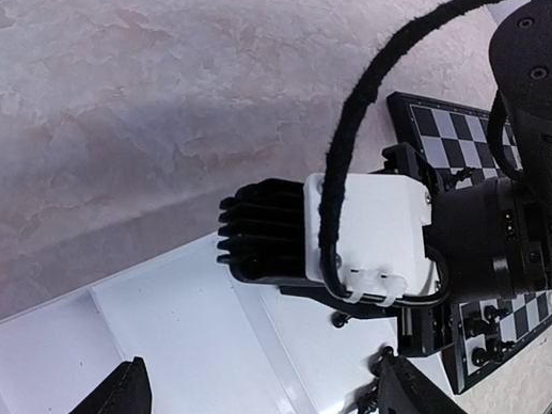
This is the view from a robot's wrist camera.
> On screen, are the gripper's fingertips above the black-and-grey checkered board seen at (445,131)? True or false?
false
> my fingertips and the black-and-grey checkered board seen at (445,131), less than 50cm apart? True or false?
true
